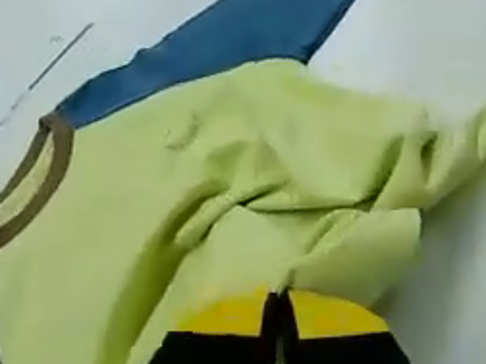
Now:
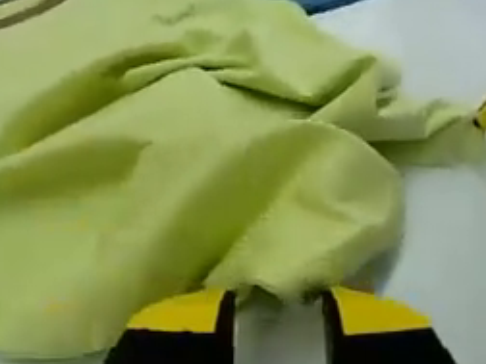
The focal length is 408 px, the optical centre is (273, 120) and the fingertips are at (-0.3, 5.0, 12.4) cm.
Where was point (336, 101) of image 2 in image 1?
[386, 188]
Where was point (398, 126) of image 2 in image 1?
[453, 177]
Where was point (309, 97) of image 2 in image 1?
[359, 198]
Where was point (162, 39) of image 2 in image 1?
[190, 182]
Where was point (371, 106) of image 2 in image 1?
[420, 176]
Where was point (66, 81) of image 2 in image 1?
[129, 275]
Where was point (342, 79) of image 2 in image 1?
[383, 164]
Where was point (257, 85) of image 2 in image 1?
[303, 206]
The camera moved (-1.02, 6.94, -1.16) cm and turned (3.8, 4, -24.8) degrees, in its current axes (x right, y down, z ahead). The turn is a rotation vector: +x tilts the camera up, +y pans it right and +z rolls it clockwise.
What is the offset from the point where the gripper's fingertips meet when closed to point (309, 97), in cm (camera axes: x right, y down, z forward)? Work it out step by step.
Same point in image 1: (359, 198)
Lens distortion: small
Corrected for the turn = (359, 198) rotated by (-3.8, -4, 24.8) degrees = (285, 248)
Disparity in y = 248 - 97 = 151 px
Pixels from centre = 248 - 120 = 128 px
Depth = (focal length * move down - pixels from centre * move ahead) / disparity = (408 * 6.94 - 128 * (-1.16)) / 151 = (2831.52 - (-148.48)) / 151 = 2980 / 151 = 19.7 cm
Right of the camera = (x - centre x) * depth / focal length = (309 - 273) * 19.7 / 408 = 1.7 cm
Down from the camera = (y - centre y) * depth / focal length = (97 - 120) * 19.7 / 408 = -1.1 cm
From the fingertips = (right, down, depth) - fingertips = (1.7, -1.1, 19.7) - (-0.3, 5.0, 12.4) = (2.0, -6.1, 7.3) cm
Between the fingers? no
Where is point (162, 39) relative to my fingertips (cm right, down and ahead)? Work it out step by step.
Same point in image 1: (190, 182)
Lens distortion: small
Corrected for the turn = (190, 182) rotated by (-3.8, -4, 24.8) degrees = (135, 162)
Disparity in y = 162 - 39 = 123 px
Pixels from centre = 162 - 120 = 42 px
Depth = (focal length * move down - pixels from centre * move ahead) / disparity = (408 * 6.94 - 42 * (-1.16)) / 123 = (2831.52 - (-48.72)) / 123 = 2880.24 / 123 = 23.4 cm
Right of the camera ~ -6.6 cm
Down from the camera ~ -4.8 cm
From the fingertips = (right, down, depth) - fingertips = (-6.6, -4.8, 23.4) - (-0.3, 5.0, 12.4) = (-6.3, -9.8, 11.0) cm
Between the fingers? no
